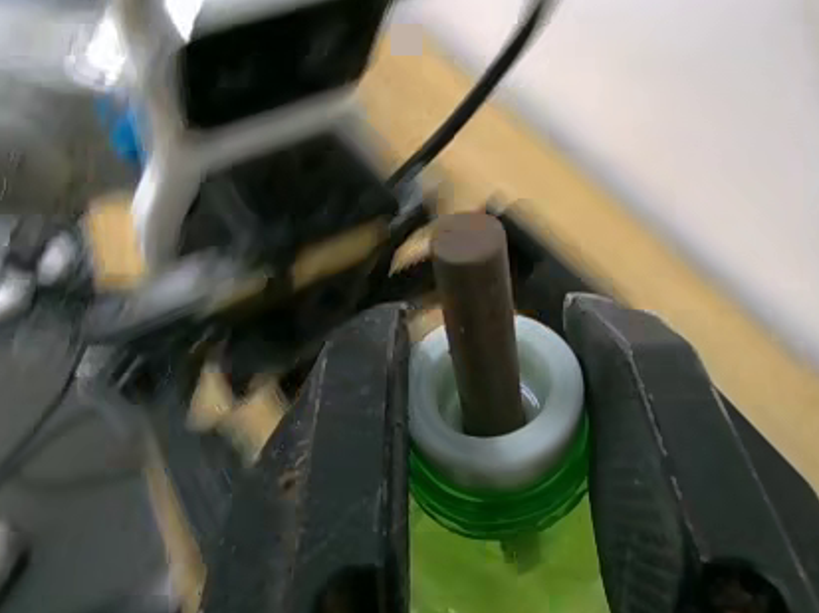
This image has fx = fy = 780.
Estimate the physical length of the dark wick from the picture. Give it in centimeters. Format: JSON
=> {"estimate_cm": 2.6}
At what distance from the camera does the dark wick appear (centimeters)? Format: JSON
=> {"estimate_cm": 8.1}
